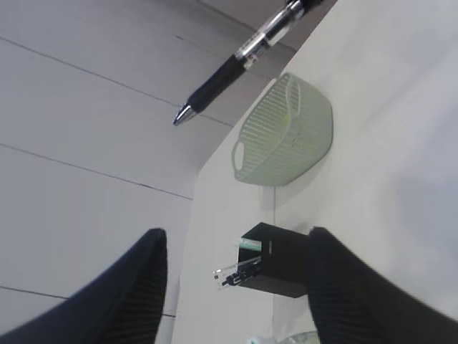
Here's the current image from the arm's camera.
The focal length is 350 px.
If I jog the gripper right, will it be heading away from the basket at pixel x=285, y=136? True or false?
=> false
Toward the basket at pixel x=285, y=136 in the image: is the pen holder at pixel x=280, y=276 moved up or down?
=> up
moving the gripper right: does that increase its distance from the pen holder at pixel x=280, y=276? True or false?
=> false
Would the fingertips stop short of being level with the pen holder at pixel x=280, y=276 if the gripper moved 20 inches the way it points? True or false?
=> false
